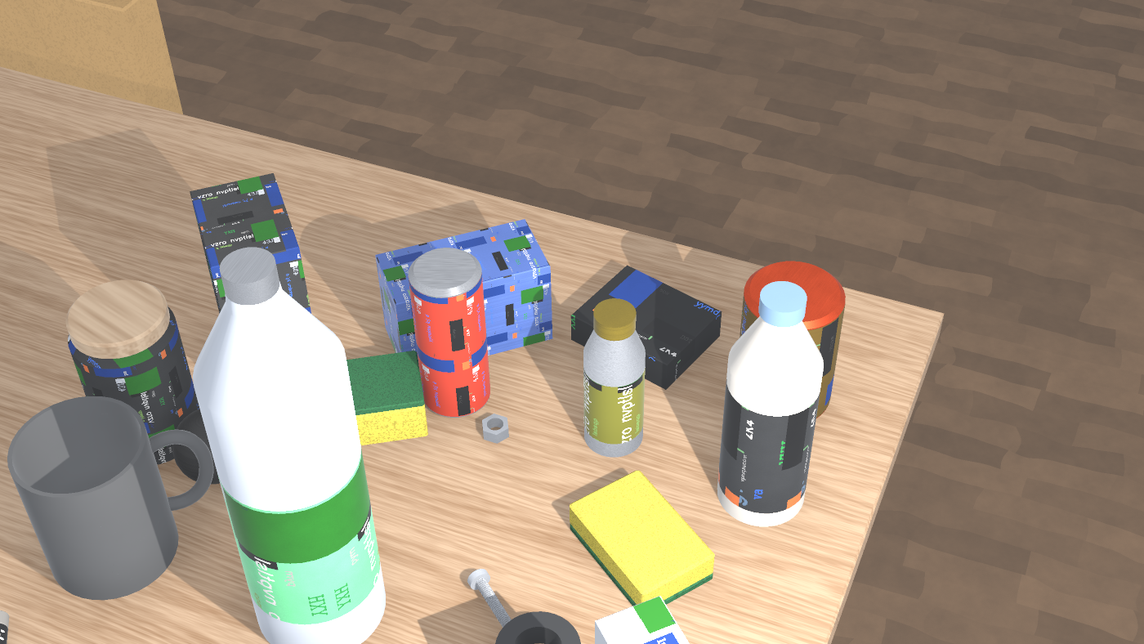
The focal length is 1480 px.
Need to know if the nut at (495, 422) is further from the camera than the spot at (509, 217). True or false?
False.
Depth of the box at (659, 323) from the viewer? Answer in a sentence.
In this image, the depth of the box at (659, 323) is roughly 1173mm.
Estimate the true distance between the spot at (459, 280) and the bolt at (487, 592). Answer in a sentence.
Measured in 3D, the distance from the spot at (459, 280) to the bolt at (487, 592) is 221mm.
Which is closer: the spot at (309, 176), the bolt at (487, 592)? Answer in a sentence.
Of the two, the spot at (309, 176) and the bolt at (487, 592), the one nearest the camera is the bolt at (487, 592).
the spot at (880, 539) further from lens than the jar at (132, 354)
True or false?
True.
which one closer to camera, the spot at (78, 51) or the spot at (329, 590)? Answer in a sentence.
The spot at (78, 51) and the spot at (329, 590) differ in depth, and the closer of them is the spot at (329, 590).
Could you estimate how far the spot at (459, 280) is from the camera? Answer in a sentence.
The range from the camera to the spot at (459, 280) is 1055mm.
